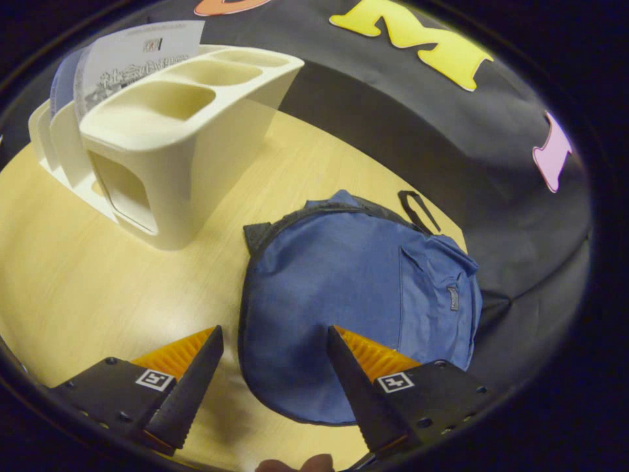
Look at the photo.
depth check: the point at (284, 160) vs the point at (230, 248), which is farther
point at (284, 160)

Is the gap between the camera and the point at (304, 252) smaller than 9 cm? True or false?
false

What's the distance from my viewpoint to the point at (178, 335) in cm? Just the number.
16

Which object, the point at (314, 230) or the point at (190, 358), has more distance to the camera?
point at (314, 230)

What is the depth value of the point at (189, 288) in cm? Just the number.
19

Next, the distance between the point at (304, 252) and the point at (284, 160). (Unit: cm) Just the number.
23

